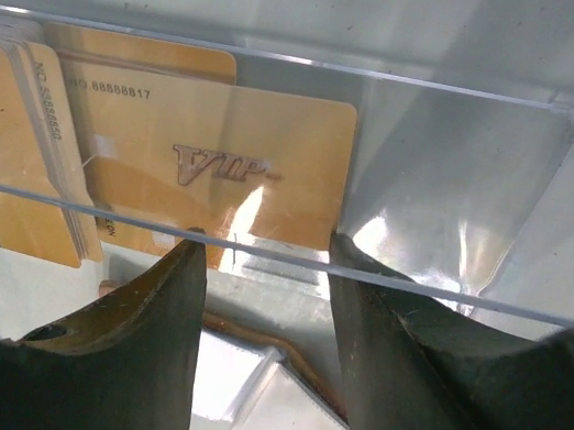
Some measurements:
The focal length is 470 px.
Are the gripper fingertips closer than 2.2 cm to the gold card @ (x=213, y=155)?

Nope.

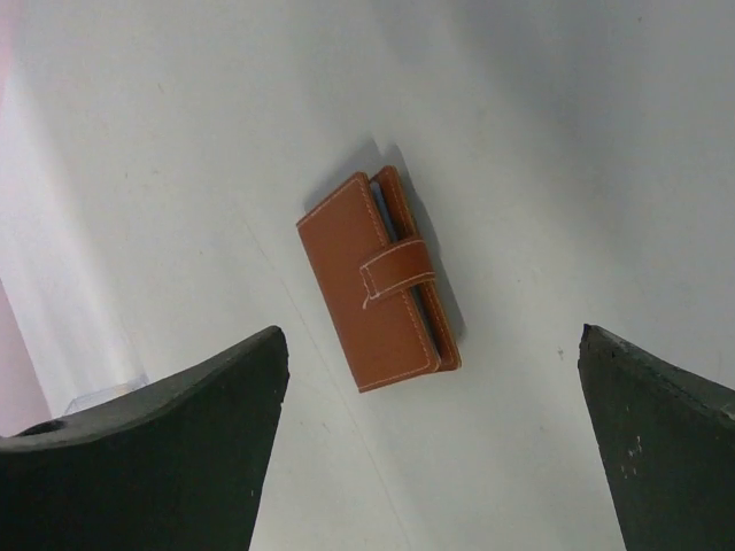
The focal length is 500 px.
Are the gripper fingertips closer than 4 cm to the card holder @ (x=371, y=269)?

Nope.

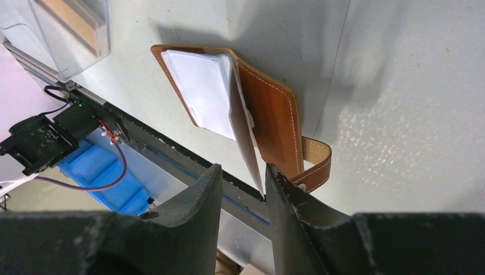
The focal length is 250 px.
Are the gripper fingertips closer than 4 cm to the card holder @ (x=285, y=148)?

Nope.

